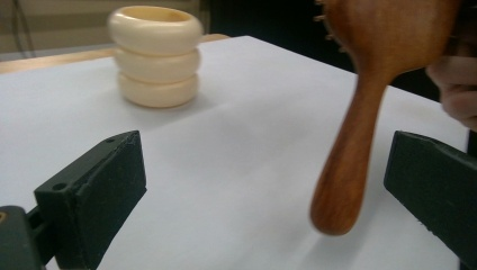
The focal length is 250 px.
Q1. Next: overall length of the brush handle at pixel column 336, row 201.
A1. Around 9.4 centimetres, longest side.

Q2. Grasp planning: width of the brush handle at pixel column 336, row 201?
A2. I'd put it at 2.0 centimetres.

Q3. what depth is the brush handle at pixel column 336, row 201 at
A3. The depth is 13.6 centimetres.

